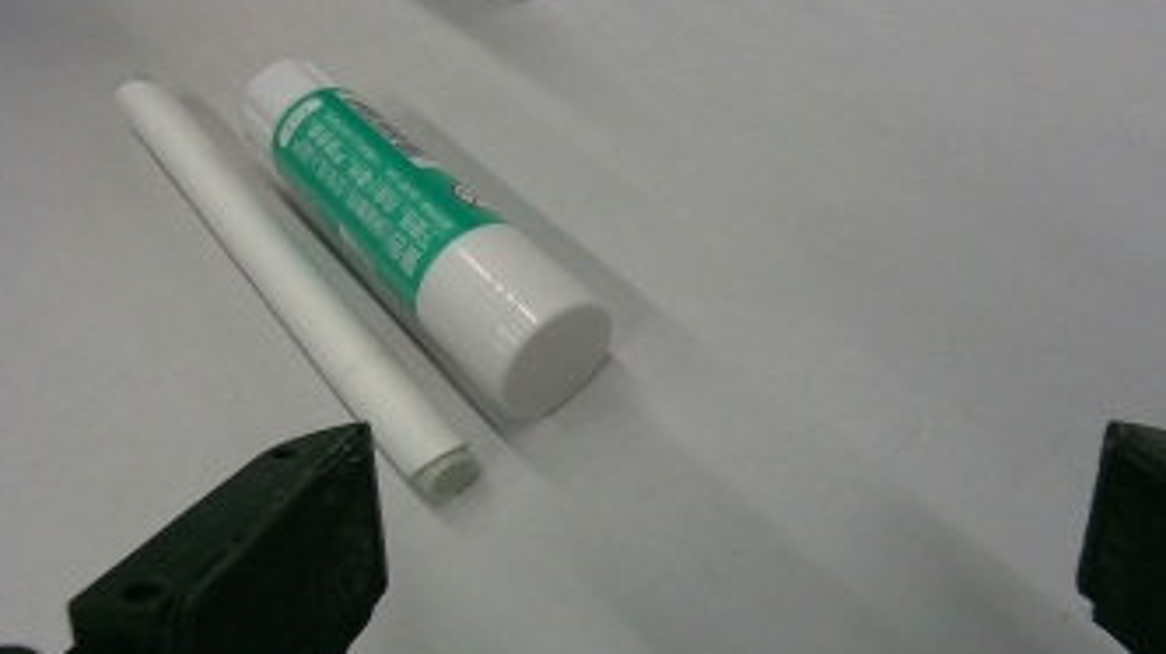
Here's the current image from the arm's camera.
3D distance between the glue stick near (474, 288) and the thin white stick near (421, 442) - 1.1 inches.
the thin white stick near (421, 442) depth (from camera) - 5.3 inches.
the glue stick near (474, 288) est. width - 1.0 inches.
